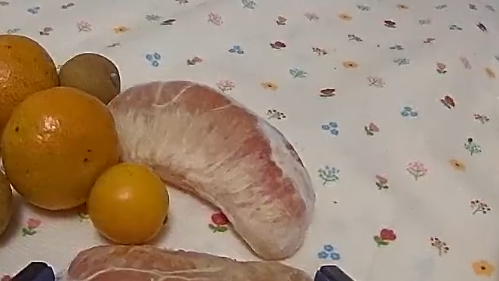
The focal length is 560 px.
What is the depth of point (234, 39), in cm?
27.6
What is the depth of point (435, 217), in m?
0.185
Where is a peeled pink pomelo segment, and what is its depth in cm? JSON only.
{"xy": [200, 141], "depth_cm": 19.3}
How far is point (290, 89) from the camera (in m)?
0.243
